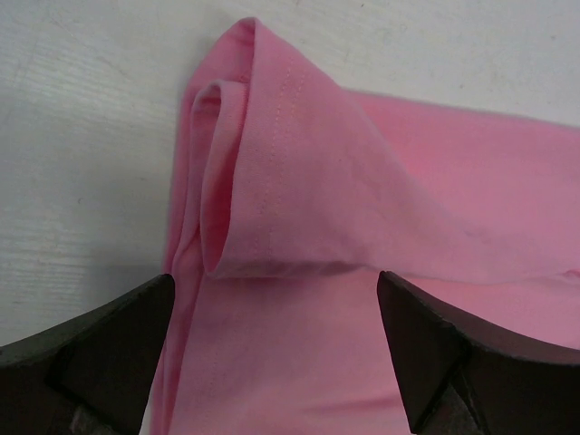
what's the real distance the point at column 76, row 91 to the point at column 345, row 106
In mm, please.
106 millimetres
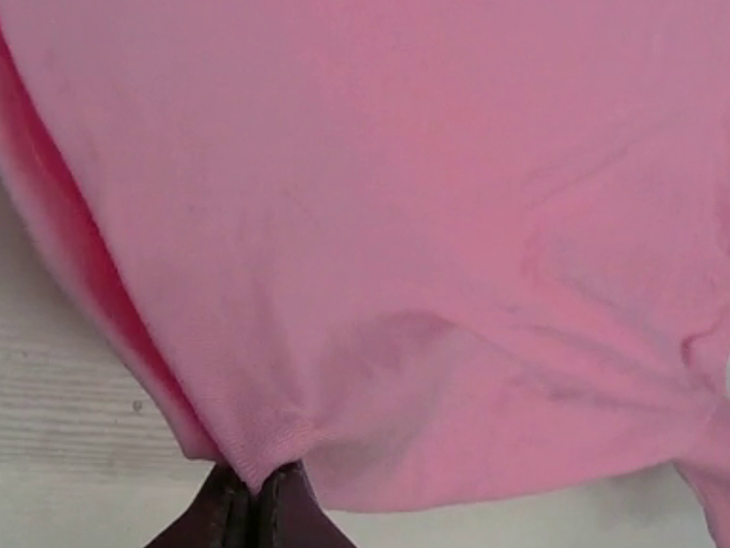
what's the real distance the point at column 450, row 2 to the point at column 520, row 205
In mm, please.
118 millimetres
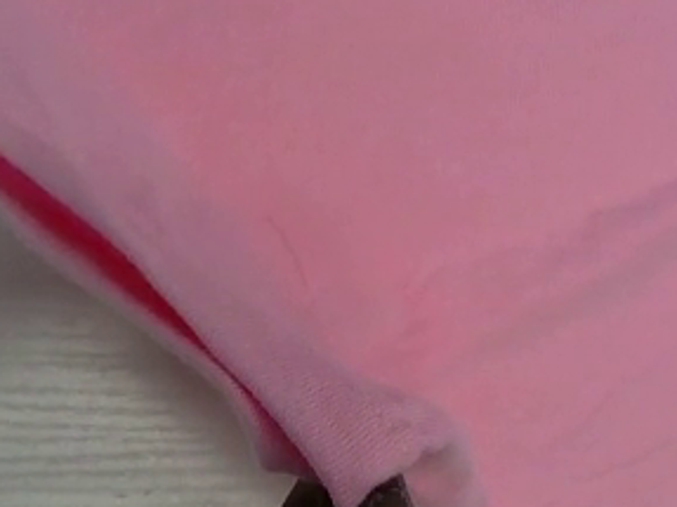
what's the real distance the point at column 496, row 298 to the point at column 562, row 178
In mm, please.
44 millimetres
